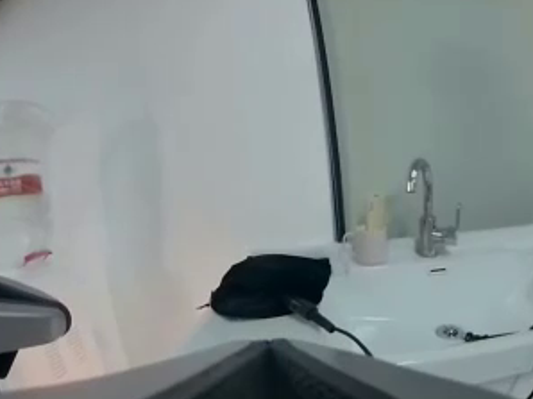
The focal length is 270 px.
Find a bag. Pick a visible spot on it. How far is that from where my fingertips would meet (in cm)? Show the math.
Where the fingertips would meet: at (247, 333), depth ≈ 10.7 cm
Bag: at (256, 287), depth ≈ 47.3 cm
Ahead = object depth - fingertip depth = 47.3 - 10.7 = 36.6 cm
Right of the fingertips ≈ -0.6 cm
Down from the fingertips ≈ 9.3 cm
Total distance = √(ahead² + right² + down²) = √(36.6² + (-0.6)² + 9.3²) = 37.8 cm
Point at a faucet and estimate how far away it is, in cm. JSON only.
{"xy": [431, 238], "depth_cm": 63.1}
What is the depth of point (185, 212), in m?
0.88
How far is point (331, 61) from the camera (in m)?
0.84
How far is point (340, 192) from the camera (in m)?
0.83
